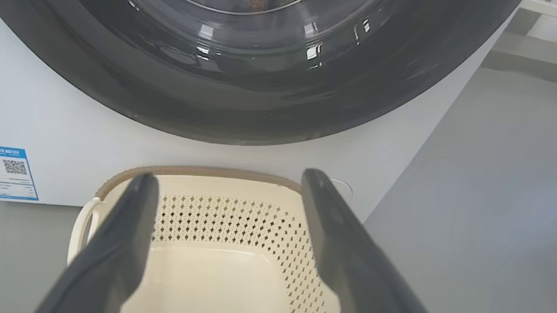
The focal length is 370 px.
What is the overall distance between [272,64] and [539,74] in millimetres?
1390

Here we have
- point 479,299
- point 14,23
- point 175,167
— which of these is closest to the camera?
point 14,23

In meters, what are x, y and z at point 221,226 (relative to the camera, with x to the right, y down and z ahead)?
(-0.081, 0.100, 0.528)

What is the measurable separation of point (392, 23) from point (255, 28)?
0.126 meters

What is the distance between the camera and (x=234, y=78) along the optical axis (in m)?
0.347

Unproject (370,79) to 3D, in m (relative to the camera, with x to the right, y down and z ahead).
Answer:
(0.087, -0.072, 0.353)

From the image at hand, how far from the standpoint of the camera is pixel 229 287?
0.511m

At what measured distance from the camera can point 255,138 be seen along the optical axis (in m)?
0.387

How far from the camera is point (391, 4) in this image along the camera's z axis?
12.59 inches

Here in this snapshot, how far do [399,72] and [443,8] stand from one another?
64 mm

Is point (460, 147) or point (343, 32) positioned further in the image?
point (460, 147)

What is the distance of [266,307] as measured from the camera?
506 mm

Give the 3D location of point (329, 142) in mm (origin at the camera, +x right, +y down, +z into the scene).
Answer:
(64, -17, 476)

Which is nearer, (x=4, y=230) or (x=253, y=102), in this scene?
(x=253, y=102)

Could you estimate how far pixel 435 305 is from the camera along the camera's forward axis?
0.576 meters

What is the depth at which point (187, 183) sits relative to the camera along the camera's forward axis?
0.469 m

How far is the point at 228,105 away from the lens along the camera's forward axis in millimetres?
356

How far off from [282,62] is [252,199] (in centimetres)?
21.8

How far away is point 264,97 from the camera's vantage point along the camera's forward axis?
1.163 ft

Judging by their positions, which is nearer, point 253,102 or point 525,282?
point 253,102

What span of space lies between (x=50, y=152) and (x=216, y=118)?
0.221 m

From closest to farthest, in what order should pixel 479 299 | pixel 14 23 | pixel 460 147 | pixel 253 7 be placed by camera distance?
pixel 14 23 < pixel 253 7 < pixel 479 299 < pixel 460 147

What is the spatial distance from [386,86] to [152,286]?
37.6 centimetres
